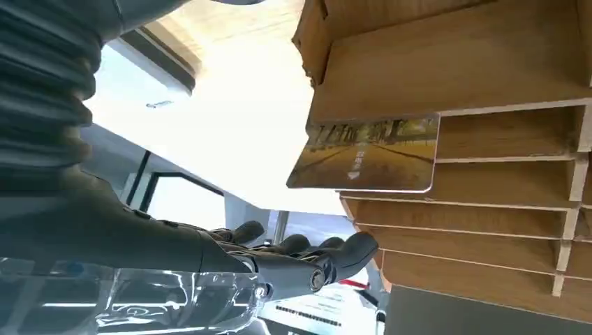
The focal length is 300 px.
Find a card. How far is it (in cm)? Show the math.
Location: (367, 153)
Edges: (303, 150), (435, 154)
Apparent size = √((435 − 303)² + (154 − 150)²) = 132 px
Actual size ≈ 5.2 cm
Distance = focal length × actual size / apparent size = 300 × 5.2 / 132 = 11.8 cm
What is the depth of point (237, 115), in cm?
32.1
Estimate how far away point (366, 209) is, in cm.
18.2
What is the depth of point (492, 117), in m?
0.123
